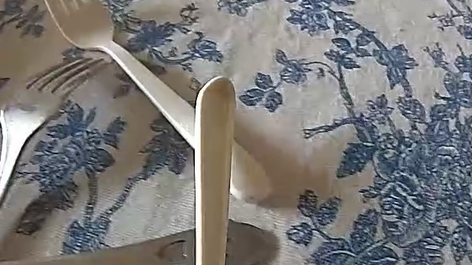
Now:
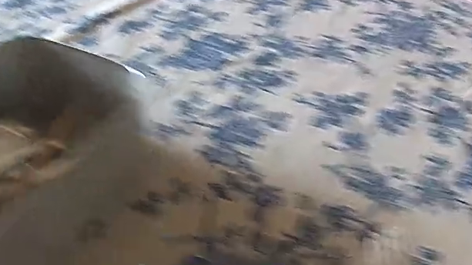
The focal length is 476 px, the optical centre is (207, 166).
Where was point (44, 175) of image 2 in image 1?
out of view
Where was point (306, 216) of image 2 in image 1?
out of view
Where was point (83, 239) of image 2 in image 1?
out of view
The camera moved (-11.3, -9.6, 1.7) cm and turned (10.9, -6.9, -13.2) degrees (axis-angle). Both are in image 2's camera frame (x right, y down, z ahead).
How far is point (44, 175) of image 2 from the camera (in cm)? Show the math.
Same point in image 1: out of view, so can't triangulate
Depth: about 26.7 cm
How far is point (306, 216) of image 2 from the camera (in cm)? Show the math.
Same point in image 1: out of view, so can't triangulate
Depth: about 25.2 cm
